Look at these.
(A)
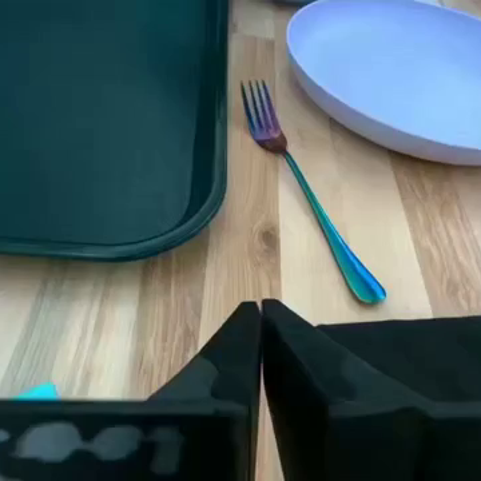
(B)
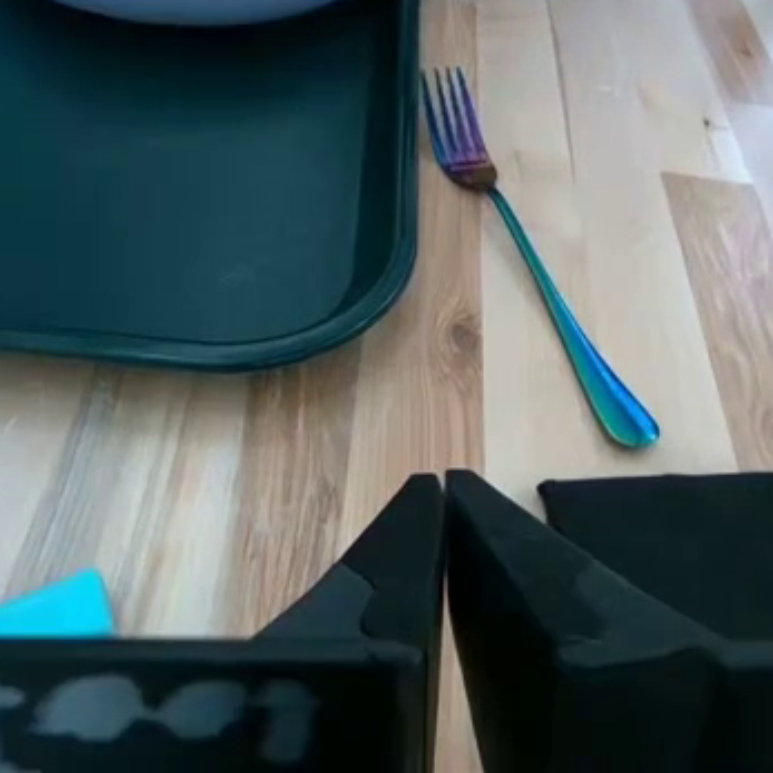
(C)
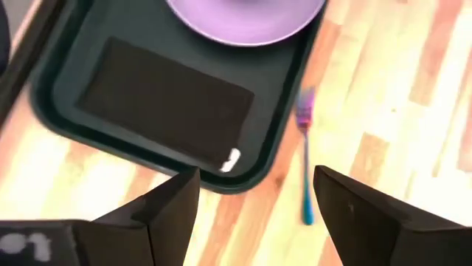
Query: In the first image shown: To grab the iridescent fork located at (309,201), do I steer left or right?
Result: right
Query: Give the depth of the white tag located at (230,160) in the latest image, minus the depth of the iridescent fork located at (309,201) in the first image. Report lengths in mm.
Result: 51
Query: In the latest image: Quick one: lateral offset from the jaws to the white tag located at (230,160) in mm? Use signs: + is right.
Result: -22
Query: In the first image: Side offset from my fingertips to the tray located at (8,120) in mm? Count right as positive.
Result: -165
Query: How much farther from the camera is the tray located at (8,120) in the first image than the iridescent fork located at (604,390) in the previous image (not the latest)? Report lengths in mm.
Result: 55
